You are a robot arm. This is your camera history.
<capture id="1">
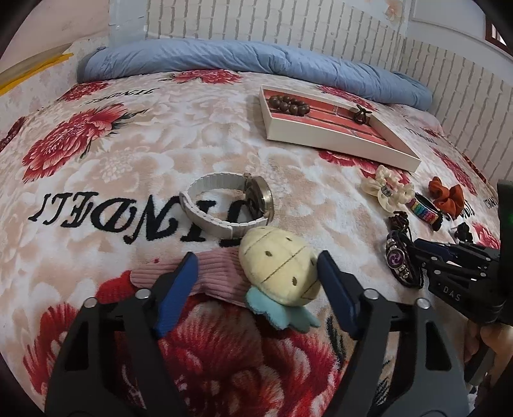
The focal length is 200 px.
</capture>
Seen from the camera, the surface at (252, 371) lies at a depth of 85 mm.
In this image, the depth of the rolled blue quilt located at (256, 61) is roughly 680 mm.
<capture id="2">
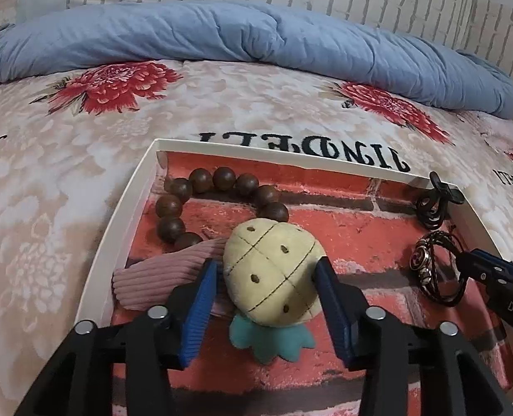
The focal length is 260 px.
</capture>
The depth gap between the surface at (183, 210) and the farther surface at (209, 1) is 302 mm.
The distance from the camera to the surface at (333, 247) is 187 mm.
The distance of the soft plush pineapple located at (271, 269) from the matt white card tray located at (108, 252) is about 91 mm.
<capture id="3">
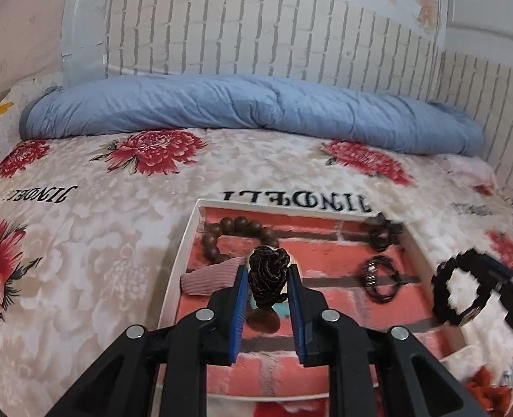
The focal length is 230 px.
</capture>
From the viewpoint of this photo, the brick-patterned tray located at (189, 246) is 261 mm away.
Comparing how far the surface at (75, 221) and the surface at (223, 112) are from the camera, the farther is the surface at (223, 112).
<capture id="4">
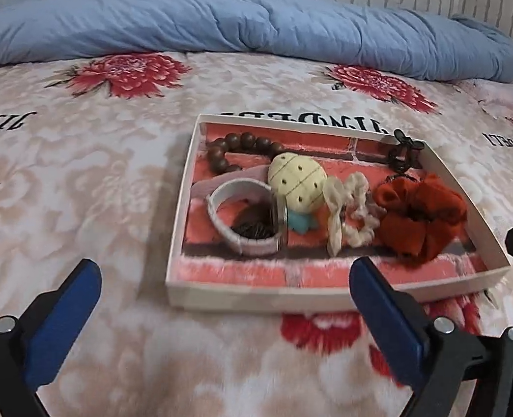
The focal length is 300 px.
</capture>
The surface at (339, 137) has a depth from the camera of 386 mm.
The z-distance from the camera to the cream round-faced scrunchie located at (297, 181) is 270 mm.
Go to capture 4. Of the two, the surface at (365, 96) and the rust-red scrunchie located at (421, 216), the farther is the surface at (365, 96).
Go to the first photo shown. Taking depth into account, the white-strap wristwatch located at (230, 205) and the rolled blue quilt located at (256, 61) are 781 mm apart.
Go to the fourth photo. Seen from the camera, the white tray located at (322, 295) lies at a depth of 194 mm.
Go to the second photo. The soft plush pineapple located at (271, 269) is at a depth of 117 mm.
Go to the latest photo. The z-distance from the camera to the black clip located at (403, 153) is 387 mm.
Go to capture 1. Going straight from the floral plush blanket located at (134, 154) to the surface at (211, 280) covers 200 mm.
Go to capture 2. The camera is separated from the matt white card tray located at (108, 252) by 125 mm.
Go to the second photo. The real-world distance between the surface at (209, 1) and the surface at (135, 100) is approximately 407 mm.
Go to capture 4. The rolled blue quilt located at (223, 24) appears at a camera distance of 626 mm.
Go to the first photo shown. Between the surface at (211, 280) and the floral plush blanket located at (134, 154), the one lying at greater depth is the floral plush blanket located at (134, 154).
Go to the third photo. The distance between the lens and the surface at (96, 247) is 252 mm.
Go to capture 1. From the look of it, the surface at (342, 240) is 174 mm from the camera.
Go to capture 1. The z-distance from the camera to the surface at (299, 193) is 211 mm.
